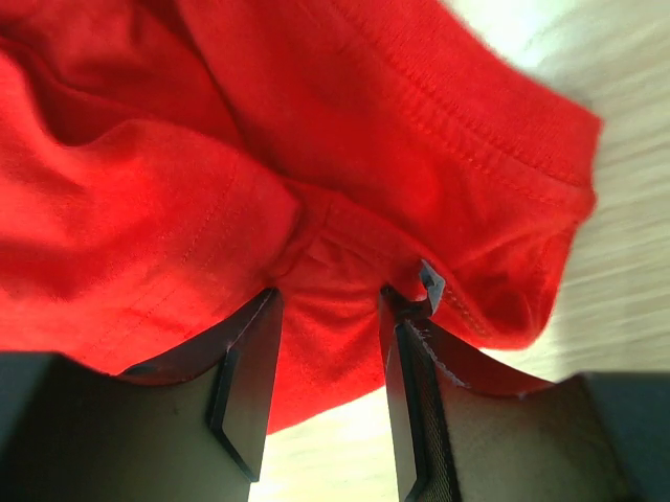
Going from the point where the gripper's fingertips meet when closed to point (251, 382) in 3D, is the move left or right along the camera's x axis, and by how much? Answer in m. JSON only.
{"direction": "left", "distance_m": 0.018}

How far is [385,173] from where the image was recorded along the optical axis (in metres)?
0.122

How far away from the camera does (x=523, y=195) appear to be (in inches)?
4.75

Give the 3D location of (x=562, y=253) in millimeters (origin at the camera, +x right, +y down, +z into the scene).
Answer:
(75, 1, 135)

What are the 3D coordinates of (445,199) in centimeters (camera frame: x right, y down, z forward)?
(3.4, -1.6, 12.7)

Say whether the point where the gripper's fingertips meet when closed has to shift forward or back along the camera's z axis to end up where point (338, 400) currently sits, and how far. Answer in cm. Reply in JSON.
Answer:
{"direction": "forward", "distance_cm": 2.1}

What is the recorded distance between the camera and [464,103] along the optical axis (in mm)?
110

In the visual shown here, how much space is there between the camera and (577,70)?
0.106 meters

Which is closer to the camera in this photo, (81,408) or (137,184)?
(81,408)

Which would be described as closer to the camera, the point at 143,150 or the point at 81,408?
the point at 81,408

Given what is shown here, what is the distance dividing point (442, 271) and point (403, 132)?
0.151 feet

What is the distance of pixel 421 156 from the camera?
0.394 ft

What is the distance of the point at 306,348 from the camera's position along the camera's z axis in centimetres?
15.6

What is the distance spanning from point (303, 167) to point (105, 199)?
0.207ft

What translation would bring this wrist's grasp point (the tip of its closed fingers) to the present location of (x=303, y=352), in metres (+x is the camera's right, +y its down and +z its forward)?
(-0.010, 0.021, 0.008)

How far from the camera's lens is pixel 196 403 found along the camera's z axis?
63mm

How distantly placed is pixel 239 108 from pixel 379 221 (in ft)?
0.173

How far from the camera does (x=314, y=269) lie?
0.463 feet

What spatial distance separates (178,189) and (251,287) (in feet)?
0.134

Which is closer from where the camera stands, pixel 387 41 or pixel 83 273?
pixel 387 41

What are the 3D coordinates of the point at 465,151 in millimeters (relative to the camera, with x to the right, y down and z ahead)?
(37, -28, 117)

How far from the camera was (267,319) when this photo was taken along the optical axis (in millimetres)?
122

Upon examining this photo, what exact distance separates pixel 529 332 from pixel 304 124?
103 mm

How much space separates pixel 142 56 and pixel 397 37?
0.068 metres

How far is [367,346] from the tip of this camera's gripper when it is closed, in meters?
0.025

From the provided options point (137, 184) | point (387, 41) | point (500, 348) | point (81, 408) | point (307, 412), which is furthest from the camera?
point (307, 412)

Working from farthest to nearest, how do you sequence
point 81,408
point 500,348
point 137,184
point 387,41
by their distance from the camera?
1. point 500,348
2. point 137,184
3. point 387,41
4. point 81,408
